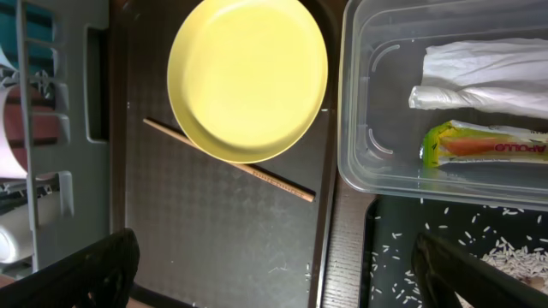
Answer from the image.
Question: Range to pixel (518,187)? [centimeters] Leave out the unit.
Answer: 22.2

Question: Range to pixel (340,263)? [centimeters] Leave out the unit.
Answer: 29.4

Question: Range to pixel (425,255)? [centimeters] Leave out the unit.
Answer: 8.3

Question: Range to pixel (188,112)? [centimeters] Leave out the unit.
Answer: 33.0

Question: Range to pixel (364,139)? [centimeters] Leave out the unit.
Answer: 27.0

